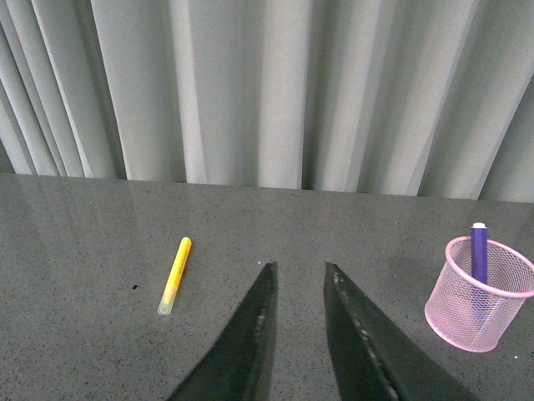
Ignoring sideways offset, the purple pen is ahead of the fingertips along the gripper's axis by 9 inches.
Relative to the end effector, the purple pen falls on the right.
